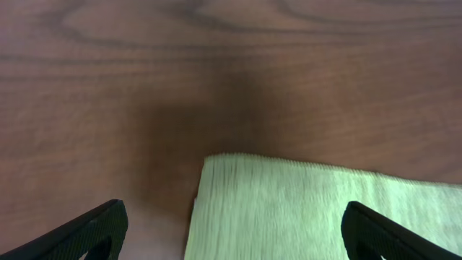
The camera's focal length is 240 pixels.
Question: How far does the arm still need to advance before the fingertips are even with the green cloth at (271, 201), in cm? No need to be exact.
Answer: The fingertips would come level with the green cloth at (271, 201) after a forward move of 7 cm.

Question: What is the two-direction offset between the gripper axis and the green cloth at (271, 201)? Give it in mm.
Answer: The in-plane displacement from the gripper axis to the green cloth at (271, 201) amounts to 31 mm right and 56 mm down.

